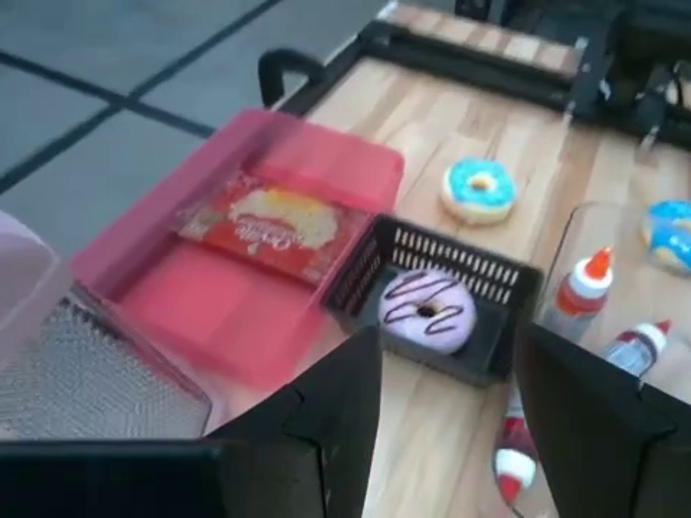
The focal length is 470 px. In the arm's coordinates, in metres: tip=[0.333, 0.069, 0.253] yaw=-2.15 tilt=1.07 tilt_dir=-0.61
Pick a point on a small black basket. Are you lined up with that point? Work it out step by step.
Small black basket: at (488, 266)
Spot straight below the gripper: below the picture
Gap right in the picture ≈ 0.067 m
Gap up in the picture ≈ 0.214 m
Picture right, in the arm's axes = (cos(yaw), sin(yaw)) = (cos(-2.15), sin(-2.15)) = (-0.547, -0.837)
Picture up, in the arm's axes = (-sin(yaw), cos(yaw)) = (0.837, -0.547)
Move = gap right × picture right + gap up × picture up = 0.067 × (-0.547, -0.837) + 0.214 × (0.837, -0.547) = (0.142, -0.173) m
New position = tip + move = (0.333, 0.069) + (0.142, -0.173) = (0.475, -0.104) m
Distance to move = √(0.142² + (-0.173)²) = 0.224 m
Lined up (within 0.02 m)? 0.224 ≥ 0.02, so no
